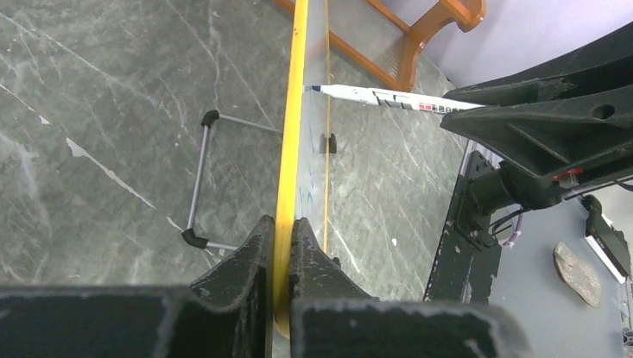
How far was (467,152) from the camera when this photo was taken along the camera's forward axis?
698 millimetres

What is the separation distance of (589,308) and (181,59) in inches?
33.27

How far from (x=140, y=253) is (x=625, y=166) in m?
0.36

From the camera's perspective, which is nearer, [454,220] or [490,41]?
[454,220]

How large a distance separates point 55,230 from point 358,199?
1.114 ft

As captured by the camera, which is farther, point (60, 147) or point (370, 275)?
point (370, 275)

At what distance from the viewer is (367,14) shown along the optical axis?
2.240 feet

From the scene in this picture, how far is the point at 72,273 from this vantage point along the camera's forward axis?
29.0cm

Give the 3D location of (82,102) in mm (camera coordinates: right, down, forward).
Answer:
(-223, -73, 344)

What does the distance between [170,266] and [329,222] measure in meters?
0.20

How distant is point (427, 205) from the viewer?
57.9cm

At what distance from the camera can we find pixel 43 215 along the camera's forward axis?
0.961 feet

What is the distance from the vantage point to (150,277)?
1.055 feet

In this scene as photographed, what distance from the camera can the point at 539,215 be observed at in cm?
76.1

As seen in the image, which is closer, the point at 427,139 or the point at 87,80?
the point at 87,80

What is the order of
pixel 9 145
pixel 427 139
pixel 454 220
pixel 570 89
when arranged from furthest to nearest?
pixel 427 139, pixel 454 220, pixel 9 145, pixel 570 89

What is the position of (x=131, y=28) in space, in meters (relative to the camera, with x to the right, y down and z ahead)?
(-0.205, -0.167, 0.404)

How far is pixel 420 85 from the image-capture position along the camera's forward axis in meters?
0.71

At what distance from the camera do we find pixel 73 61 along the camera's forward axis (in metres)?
0.35

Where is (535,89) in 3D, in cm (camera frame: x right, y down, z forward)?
(12.9, -5.3, 22.4)

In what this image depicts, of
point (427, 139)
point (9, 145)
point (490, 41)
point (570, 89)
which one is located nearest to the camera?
point (570, 89)

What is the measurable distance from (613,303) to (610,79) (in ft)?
2.67

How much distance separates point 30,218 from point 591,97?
392 mm
